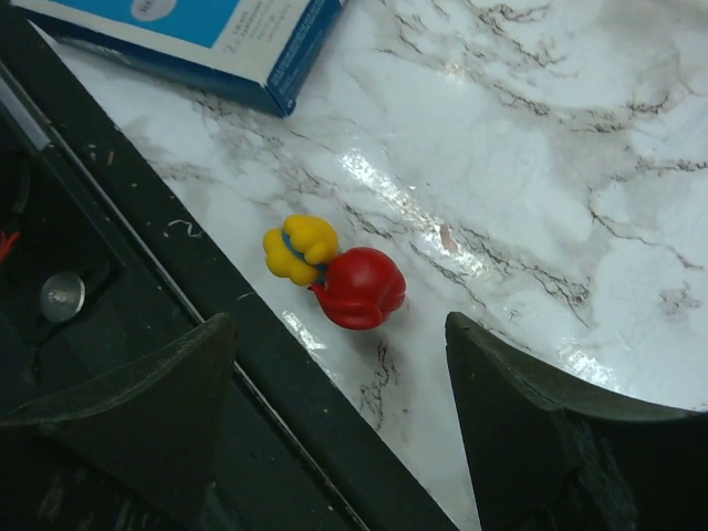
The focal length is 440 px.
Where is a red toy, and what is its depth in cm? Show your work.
Pixel: (362, 288)
Edge pixels: (329, 318), (391, 260)
Span in the image = sqrt((391 - 329)**2 + (318 - 260)**2) = 85 px
Real span ~ 3.5 cm
Distance from the camera = focal length * real span / span in the image = 440 * 3.5 / 85 = 18.1 cm
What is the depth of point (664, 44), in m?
0.213
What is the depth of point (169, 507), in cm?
9.7
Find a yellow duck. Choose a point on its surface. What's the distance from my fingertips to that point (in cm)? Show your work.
Where the fingertips would meet: pixel (339, 325), depth ~ 14.9 cm
Yellow duck: pixel (301, 248), depth ~ 17.7 cm
Ahead = object depth - fingertip depth = 17.7 - 14.9 = 2.8 cm
Right of the fingertips ~ -1.6 cm
Down from the fingertips ~ -2.8 cm
Distance = sqrt(ahead**2 + right**2 + down**2) = sqrt(2.8**2 + (-1.6)**2 + (-2.8)**2) = 4.3 cm
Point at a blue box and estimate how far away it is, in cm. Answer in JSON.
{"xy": [249, 52], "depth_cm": 22.3}
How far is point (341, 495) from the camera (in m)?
0.208
